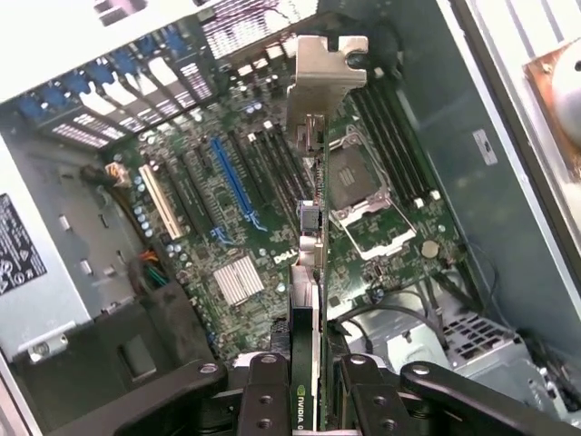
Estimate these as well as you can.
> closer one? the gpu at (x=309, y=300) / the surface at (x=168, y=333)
gpu at (x=309, y=300)
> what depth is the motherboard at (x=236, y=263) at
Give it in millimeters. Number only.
394
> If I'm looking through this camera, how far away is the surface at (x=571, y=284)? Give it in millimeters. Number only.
261
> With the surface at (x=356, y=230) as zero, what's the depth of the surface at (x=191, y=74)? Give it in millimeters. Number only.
-84
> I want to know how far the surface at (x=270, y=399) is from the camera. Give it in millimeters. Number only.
82
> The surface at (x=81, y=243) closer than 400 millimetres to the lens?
yes
